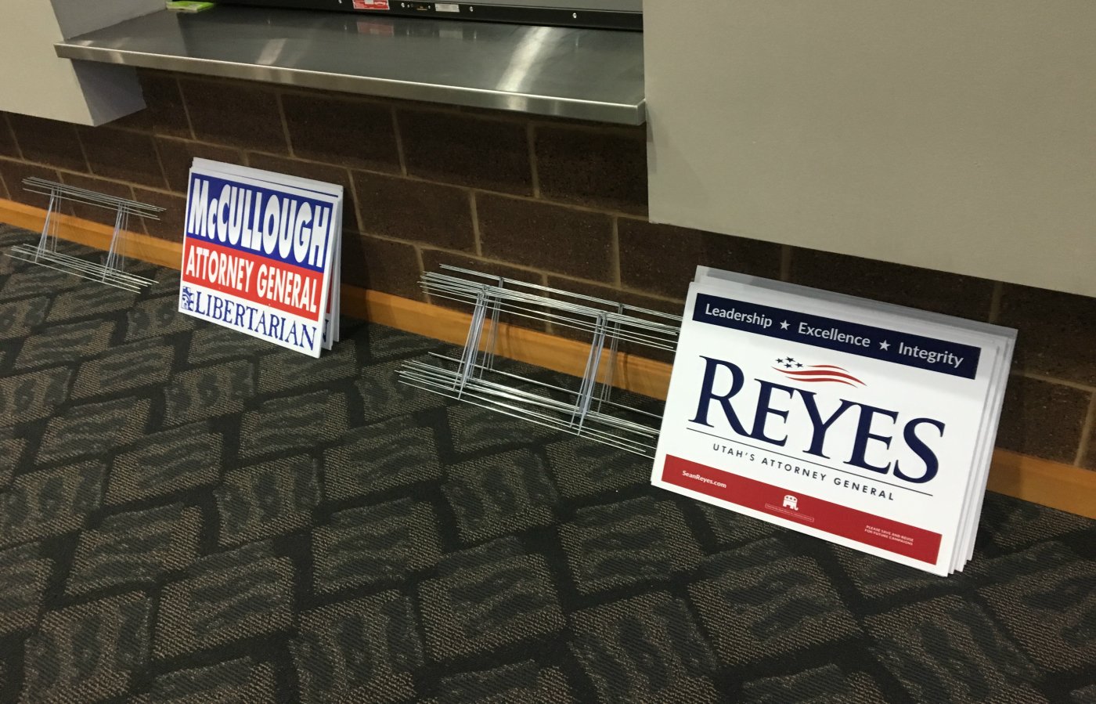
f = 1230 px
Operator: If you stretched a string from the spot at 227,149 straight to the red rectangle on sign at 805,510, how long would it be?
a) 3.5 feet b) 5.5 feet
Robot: b)
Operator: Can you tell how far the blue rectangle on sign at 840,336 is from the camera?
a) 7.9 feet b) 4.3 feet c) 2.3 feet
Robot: a)
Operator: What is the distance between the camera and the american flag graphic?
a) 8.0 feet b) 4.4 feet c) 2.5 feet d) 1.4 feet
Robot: a)
